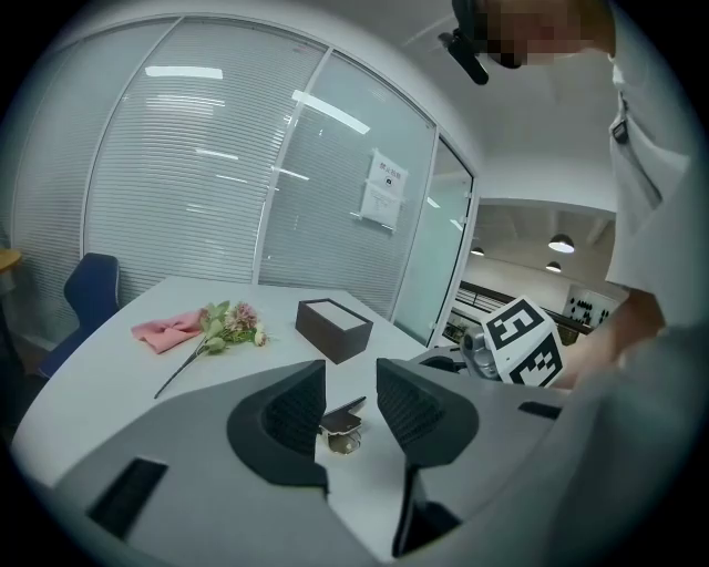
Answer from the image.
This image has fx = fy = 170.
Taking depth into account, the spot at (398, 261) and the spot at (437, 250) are 25.0 inches apart.
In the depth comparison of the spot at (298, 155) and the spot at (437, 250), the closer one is the spot at (298, 155).
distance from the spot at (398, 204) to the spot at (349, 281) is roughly 26.1 inches
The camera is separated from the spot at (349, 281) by 43.9 inches.
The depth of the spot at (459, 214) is 66.4 inches.
